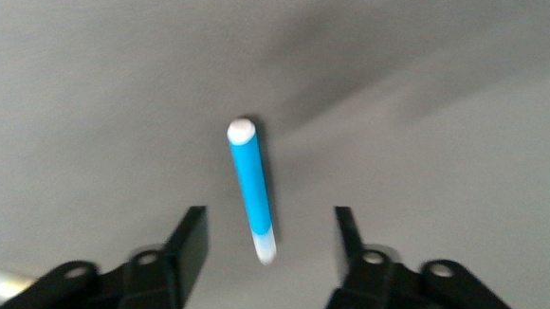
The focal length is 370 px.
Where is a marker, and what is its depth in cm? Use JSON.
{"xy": [242, 136], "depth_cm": 20.6}
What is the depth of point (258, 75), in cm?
19.1
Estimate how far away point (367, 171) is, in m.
0.24
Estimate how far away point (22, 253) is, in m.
0.29
